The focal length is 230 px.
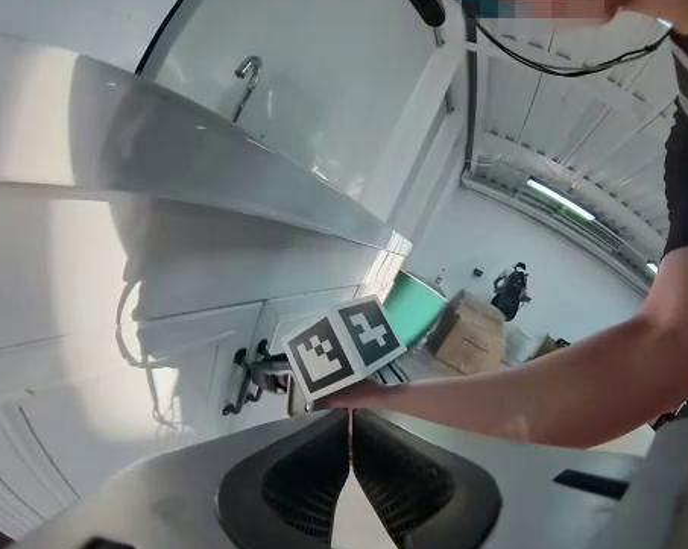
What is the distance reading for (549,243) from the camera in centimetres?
352.5

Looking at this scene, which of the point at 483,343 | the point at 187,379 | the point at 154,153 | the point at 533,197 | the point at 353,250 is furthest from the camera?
the point at 533,197

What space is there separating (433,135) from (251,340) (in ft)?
9.40

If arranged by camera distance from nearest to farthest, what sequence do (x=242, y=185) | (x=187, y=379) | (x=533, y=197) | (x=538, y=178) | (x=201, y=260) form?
(x=242, y=185)
(x=201, y=260)
(x=187, y=379)
(x=538, y=178)
(x=533, y=197)

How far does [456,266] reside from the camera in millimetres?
4190

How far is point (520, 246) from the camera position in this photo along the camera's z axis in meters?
3.78

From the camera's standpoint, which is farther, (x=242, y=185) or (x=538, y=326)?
(x=538, y=326)

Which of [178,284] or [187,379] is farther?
[187,379]

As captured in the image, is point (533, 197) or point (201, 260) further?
point (533, 197)

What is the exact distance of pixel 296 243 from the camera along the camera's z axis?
25.0 cm

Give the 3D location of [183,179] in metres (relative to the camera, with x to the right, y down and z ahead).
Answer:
(-0.080, -0.049, 0.098)

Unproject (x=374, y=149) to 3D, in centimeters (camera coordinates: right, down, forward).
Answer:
(20.3, -85.3, 146.7)

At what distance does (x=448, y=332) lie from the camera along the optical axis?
1.93 m

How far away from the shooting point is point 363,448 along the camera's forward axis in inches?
3.42

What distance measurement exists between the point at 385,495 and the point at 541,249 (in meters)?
5.17

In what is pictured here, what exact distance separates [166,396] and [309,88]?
3.457ft

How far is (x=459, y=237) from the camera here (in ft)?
13.55

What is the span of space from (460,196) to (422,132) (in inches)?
118.77

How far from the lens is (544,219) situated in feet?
11.13

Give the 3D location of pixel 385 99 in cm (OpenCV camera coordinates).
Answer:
(25.2, -110.3, 125.7)

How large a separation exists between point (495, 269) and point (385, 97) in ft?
12.91

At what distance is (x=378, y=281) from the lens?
644 millimetres

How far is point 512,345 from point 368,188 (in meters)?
3.90
